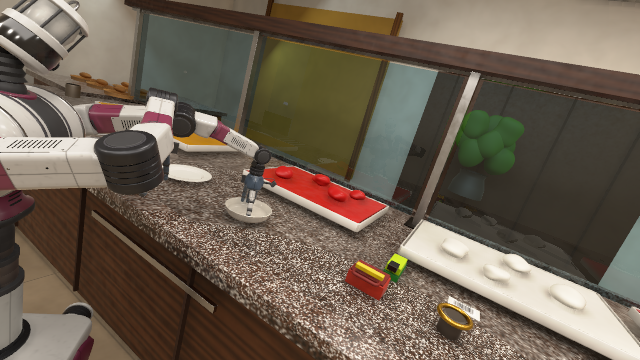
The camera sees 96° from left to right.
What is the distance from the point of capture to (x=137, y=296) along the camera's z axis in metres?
1.434

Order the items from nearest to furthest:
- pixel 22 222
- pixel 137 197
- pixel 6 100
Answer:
pixel 6 100 → pixel 137 197 → pixel 22 222

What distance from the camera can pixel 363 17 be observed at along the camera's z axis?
12.957 ft

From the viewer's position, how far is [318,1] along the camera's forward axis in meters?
4.320

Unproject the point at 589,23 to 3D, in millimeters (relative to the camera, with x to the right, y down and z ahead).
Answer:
(2721, -1580, 2930)

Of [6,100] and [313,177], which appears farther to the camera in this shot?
[313,177]

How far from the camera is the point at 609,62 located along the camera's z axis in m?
2.885

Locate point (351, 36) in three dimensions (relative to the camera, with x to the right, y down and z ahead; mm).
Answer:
(198, -903, 1826)

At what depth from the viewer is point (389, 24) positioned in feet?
12.448

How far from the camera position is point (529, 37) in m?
3.169

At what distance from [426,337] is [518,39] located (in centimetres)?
364.0

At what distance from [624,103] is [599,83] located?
163mm

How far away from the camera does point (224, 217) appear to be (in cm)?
120.9

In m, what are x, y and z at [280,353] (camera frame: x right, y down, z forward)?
(-0.139, 0.610, 1.020)

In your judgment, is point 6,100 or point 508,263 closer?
point 6,100

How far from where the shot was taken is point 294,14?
14.611 feet

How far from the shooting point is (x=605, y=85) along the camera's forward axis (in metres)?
1.290

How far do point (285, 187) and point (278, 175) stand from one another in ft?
0.503

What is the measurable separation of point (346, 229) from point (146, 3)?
9.609 ft

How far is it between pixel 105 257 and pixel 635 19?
15.604 feet

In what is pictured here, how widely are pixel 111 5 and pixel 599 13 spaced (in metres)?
5.490

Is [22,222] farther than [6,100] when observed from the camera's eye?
Yes

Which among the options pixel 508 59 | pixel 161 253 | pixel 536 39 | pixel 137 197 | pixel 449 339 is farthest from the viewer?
pixel 536 39
